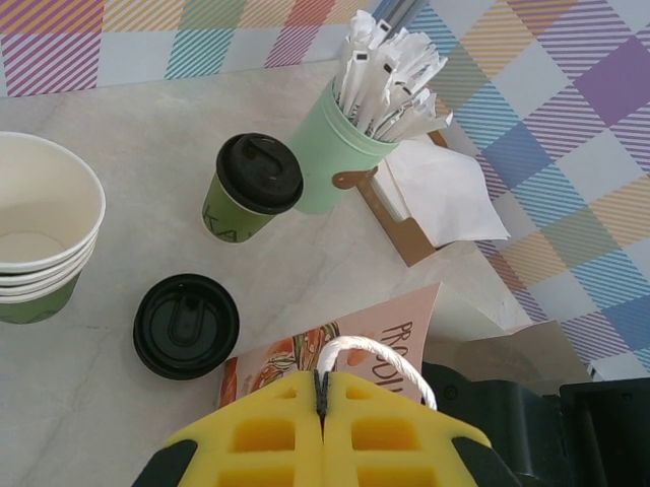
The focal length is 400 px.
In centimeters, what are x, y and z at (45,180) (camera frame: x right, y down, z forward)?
(-18.3, -4.3, 26.4)

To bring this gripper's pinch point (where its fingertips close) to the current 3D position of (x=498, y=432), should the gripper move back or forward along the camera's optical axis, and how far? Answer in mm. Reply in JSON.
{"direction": "forward", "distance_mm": 62}

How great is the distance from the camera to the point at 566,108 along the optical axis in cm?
62.1

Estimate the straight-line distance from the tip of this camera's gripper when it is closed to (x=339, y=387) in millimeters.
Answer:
13

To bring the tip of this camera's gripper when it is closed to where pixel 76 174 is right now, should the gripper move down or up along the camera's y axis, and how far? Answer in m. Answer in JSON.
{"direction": "up", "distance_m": 0.081}

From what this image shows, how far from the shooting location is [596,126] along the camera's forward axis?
60.4cm

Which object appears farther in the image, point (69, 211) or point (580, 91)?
point (580, 91)

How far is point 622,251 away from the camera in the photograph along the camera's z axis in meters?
0.643

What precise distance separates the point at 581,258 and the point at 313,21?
1.962ft

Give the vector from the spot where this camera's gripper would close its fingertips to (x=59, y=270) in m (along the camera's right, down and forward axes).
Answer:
(-0.157, -0.020, 0.145)

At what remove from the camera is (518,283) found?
2.549 ft

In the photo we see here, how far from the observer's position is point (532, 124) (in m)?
0.660

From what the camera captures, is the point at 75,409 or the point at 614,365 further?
the point at 614,365

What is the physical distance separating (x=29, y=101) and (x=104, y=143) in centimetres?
8.0

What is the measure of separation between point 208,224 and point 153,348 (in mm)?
149

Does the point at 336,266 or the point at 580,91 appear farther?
the point at 580,91

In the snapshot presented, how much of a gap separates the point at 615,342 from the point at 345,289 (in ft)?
1.759

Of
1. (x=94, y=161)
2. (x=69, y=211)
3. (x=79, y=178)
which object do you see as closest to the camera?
(x=79, y=178)

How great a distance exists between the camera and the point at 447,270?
2.123ft

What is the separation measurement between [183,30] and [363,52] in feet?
0.784

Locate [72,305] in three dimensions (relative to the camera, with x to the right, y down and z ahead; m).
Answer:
(-0.219, 0.054, 0.352)

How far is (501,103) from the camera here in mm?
679

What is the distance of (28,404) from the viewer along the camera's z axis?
307mm

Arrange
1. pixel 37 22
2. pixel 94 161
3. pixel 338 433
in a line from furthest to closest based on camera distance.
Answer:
pixel 94 161
pixel 37 22
pixel 338 433

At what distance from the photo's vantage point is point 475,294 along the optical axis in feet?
2.153

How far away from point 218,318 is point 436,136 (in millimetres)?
542

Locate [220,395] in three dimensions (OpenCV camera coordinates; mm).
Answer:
(-89, 137, 361)
